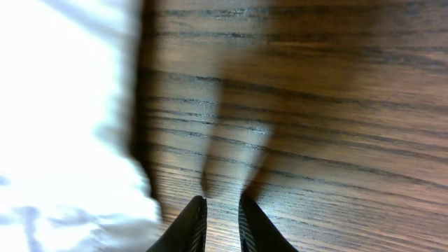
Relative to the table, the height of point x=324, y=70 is 0 centimetres.
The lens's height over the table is 6 centimetres.
